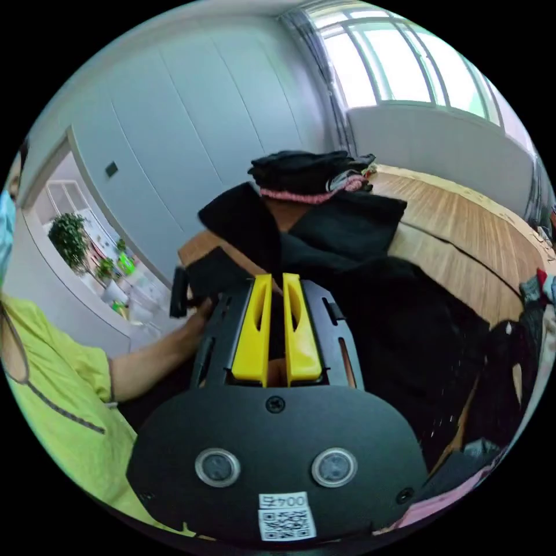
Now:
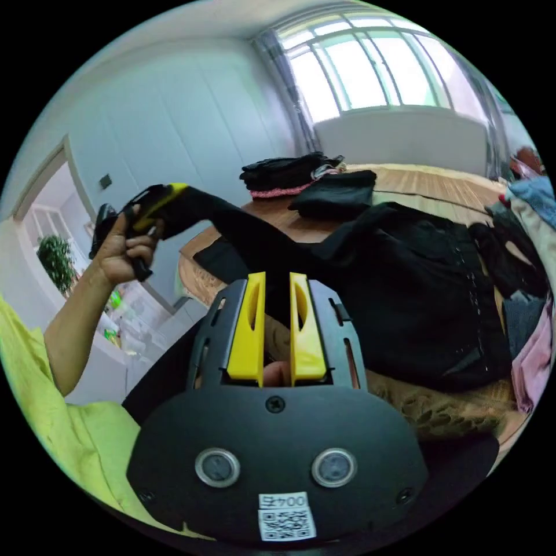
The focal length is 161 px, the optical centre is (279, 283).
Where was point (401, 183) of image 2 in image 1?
[436, 215]
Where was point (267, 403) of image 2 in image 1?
on the gripper
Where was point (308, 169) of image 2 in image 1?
[324, 177]
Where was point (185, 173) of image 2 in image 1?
[195, 157]
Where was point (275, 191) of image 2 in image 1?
[285, 194]
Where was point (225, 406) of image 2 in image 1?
on the gripper
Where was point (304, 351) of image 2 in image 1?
moved
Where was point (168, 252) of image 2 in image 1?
[176, 239]
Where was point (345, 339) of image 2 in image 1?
on the gripper
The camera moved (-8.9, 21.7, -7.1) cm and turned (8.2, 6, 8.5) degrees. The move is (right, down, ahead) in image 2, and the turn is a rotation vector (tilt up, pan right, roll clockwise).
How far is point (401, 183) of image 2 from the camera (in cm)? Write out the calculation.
Same point in image 1: (436, 215)
Lens distortion: too large to triangulate
Depth ~ 58.8 cm
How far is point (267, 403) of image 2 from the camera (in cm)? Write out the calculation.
Same point in image 1: it moves with the camera, so can't triangulate
Depth ~ 4.5 cm
